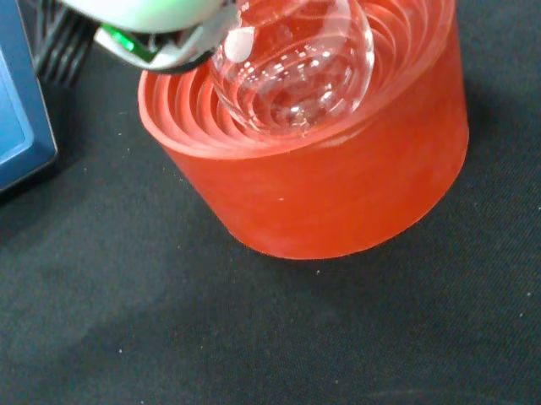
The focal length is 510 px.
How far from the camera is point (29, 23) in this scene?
0.32m

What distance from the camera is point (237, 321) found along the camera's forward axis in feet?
0.50

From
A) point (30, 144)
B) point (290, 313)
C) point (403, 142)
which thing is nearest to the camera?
point (403, 142)

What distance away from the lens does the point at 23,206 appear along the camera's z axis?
22.6 centimetres

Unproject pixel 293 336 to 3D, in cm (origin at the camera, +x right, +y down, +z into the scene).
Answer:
(0.6, 3.7, 14.4)

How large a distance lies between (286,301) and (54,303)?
0.09 metres

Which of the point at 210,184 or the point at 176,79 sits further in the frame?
the point at 176,79

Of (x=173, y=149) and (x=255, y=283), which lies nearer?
(x=173, y=149)

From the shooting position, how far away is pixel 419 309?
0.14 metres

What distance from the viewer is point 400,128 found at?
0.12 meters

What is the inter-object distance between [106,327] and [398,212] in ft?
0.33

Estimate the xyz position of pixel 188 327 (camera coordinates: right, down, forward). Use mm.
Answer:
(-26, 38, 158)

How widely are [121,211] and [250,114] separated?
78 mm

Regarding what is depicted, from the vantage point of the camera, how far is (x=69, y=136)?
0.25 metres

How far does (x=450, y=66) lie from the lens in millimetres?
127

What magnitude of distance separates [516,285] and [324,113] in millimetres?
68

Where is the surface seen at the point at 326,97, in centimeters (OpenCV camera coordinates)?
(1.5, -3.0, 14.6)

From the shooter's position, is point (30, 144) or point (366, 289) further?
point (30, 144)

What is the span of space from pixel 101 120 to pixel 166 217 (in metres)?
0.08

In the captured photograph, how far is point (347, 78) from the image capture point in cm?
14.3

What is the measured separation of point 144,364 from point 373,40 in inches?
4.61

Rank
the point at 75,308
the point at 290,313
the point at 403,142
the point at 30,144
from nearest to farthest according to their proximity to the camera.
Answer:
the point at 403,142, the point at 290,313, the point at 75,308, the point at 30,144

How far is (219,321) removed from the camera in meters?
0.15
